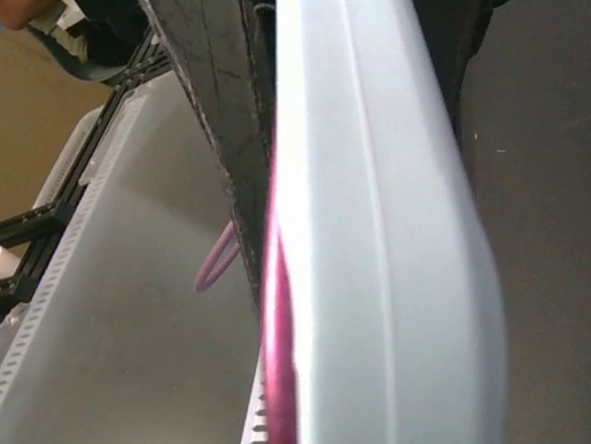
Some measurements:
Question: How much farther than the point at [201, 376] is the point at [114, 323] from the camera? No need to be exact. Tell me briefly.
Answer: Around 111 millimetres, I think.

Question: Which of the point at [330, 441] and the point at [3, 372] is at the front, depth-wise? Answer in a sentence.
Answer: The closer one is the point at [330, 441].

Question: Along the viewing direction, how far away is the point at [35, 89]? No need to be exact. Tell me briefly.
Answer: Around 3044 millimetres.

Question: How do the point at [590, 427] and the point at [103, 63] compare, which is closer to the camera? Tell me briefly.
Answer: Going with the point at [590, 427].

